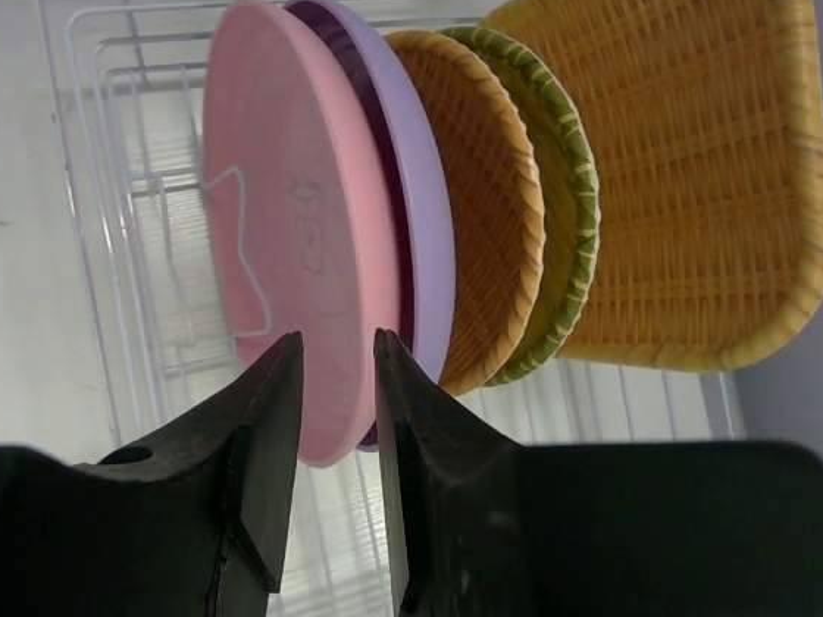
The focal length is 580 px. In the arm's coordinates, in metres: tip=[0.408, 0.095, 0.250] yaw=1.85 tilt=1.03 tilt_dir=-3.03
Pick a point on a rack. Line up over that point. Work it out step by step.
Rack: at (128, 11)
Going straight down, the gripper lands at: (257, 346)
Gap right in the picture ≈ -0.083 m
Gap up in the picture ≈ 0.205 m
Picture right, in the arm's axes = (cos(yaw), sin(yaw)) = (cos(1.85), sin(1.85)) = (-0.276, 0.961)
Picture up, in the arm's axes = (-sin(yaw), cos(yaw)) = (-0.961, -0.276)
Move = gap right * picture right + gap up * picture up = -0.083 * (-0.276, 0.961) + 0.205 * (-0.961, -0.276) = (-0.174, -0.136) m
New position = tip + move = (0.408, 0.095) + (-0.174, -0.136) = (0.234, -0.041) m
Length of the move = sqrt((-0.174)^2 + (-0.136)^2) = 0.221 m
Lined up before the move (within 0.02 m)? 0.221 >= 0.02, so no
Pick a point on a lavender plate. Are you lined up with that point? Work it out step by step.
Lavender plate: at (387, 94)
Going straight down, the gripper lands at: (257, 346)
Gap right in the picture ≈ 0.020 m
Gap up in the picture ≈ 0.077 m
Picture right, in the arm's axes = (cos(yaw), sin(yaw)) = (cos(1.85), sin(1.85)) = (-0.276, 0.961)
Picture up, in the arm's axes = (-sin(yaw), cos(yaw)) = (-0.961, -0.276)
Move = gap right * picture right + gap up * picture up = 0.020 * (-0.276, 0.961) + 0.077 * (-0.961, -0.276) = (-0.080, -0.002) m
New position = tip + move = (0.408, 0.095) + (-0.080, -0.002) = (0.328, 0.093) m
Length of the move = sqrt((-0.080)^2 + (-0.002)^2) = 0.080 m
Lined up (within 0.02 m)? 0.080 >= 0.02, so no
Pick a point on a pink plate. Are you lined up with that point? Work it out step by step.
Pink plate: at (278, 80)
Going straight down, the gripper lands at: (257, 346)
Gap right in the picture ≈ -0.009 m (measured in the arm's xy plane; from this camera angle, the point appears right of the landing spot)
Gap up in the picture ≈ 0.097 m
Picture right, in the arm's axes = (cos(yaw), sin(yaw)) = (cos(1.85), sin(1.85)) = (-0.276, 0.961)
Picture up, in the arm's axes = (-sin(yaw), cos(yaw)) = (-0.961, -0.276)
Move = gap right * picture right + gap up * picture up = -0.009 * (-0.276, 0.961) + 0.097 * (-0.961, -0.276) = (-0.091, -0.035) m
New position = tip + move = (0.408, 0.095) + (-0.091, -0.035) = (0.317, 0.060) m
Length of the move = sqrt((-0.091)^2 + (-0.035)^2) = 0.097 m
Lined up (within 0.02 m)? 0.097 >= 0.02, so no
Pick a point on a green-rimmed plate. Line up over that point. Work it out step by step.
Green-rimmed plate: at (550, 116)
Going straight down, the gripper lands at: (257, 346)
Gap right in the picture ≈ 0.098 m
Gap up in the picture ≈ 0.088 m
Picture right, in the arm's axes = (cos(yaw), sin(yaw)) = (cos(1.85), sin(1.85)) = (-0.276, 0.961)
Picture up, in the arm's axes = (-sin(yaw), cos(yaw)) = (-0.961, -0.276)
Move = gap right * picture right + gap up * picture up = 0.098 * (-0.276, 0.961) + 0.088 * (-0.961, -0.276) = (-0.112, 0.070) m
New position = tip + move = (0.408, 0.095) + (-0.112, 0.070) = (0.296, 0.165) m
Length of the move = sqrt((-0.112)^2 + 0.070^2) = 0.132 m
Lined up before the move (within 0.02 m)? 0.132 >= 0.02, so no
